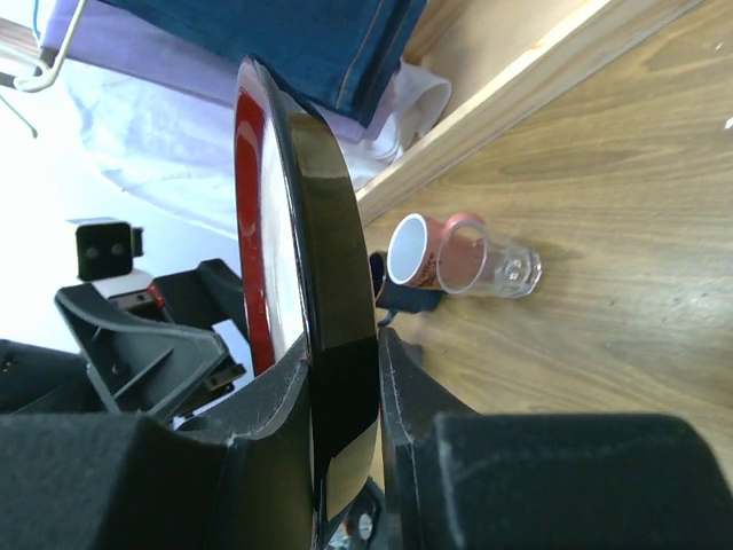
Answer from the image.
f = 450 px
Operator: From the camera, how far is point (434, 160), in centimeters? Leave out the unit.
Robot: 53.9
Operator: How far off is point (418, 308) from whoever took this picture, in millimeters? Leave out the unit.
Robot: 518
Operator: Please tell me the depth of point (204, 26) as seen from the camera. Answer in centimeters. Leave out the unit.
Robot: 37.6
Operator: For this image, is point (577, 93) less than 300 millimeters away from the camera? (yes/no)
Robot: no
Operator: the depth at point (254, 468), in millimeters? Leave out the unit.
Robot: 56
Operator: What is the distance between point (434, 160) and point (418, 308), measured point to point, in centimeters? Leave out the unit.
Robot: 17.8
